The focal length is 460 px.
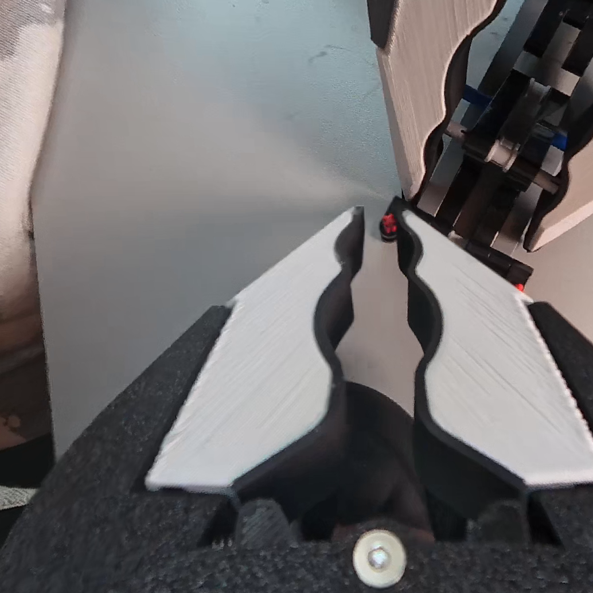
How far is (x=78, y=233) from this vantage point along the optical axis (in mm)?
200

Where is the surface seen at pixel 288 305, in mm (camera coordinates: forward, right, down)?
(98, 0, 1)

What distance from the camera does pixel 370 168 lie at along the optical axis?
17.8 cm

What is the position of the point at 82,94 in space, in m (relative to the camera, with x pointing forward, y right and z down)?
(0.203, -0.084, -0.084)

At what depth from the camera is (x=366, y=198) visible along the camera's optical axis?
178 mm

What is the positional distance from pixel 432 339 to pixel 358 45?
0.471ft

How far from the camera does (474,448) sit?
66 mm

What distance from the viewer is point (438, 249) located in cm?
10.8

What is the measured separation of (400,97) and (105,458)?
0.11 m

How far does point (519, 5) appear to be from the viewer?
0.17 m

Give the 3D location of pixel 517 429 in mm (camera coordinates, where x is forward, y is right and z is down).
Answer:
(67, 34, 20)

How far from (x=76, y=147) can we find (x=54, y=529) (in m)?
0.17

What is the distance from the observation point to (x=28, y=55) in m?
0.20

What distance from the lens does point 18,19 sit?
19.5cm

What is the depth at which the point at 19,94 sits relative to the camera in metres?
0.20
